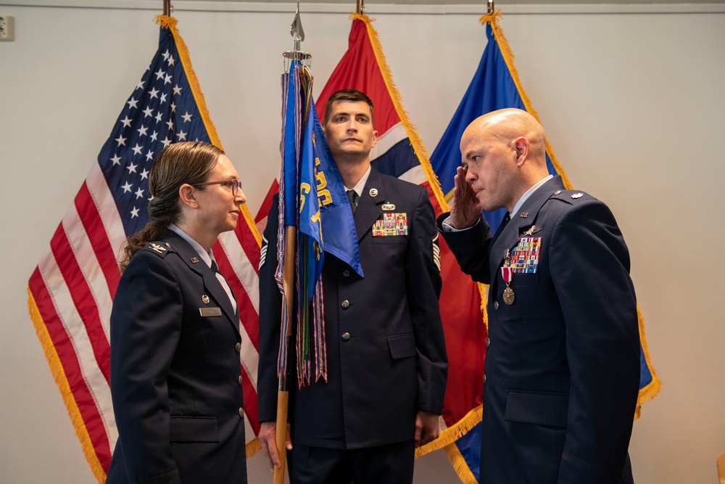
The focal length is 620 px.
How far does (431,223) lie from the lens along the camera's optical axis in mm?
2391

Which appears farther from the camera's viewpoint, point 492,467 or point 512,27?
point 512,27

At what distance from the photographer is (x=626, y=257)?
149 centimetres

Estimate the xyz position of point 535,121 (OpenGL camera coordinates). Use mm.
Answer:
(492, 343, -1774)

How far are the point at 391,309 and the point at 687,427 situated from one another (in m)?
1.72

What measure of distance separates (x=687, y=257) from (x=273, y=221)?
6.59 ft

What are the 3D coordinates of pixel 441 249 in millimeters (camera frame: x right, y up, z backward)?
(347, -32, -2725)

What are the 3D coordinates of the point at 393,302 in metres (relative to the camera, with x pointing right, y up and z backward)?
(0.11, -0.22, -2.25)

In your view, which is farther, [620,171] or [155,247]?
[620,171]

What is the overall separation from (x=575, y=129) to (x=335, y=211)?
143 centimetres

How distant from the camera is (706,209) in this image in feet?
9.91

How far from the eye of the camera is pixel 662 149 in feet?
9.97

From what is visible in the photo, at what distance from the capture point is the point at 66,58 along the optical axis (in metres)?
2.92

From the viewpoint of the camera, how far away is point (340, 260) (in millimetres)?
2273

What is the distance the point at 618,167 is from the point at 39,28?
283cm

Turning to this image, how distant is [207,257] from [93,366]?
43.8 inches

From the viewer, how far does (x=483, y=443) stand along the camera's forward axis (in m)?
1.73

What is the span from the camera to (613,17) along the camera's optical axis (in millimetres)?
3082

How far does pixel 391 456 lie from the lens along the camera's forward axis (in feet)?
7.09

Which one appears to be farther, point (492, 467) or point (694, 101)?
point (694, 101)

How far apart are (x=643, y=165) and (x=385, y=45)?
54.5 inches
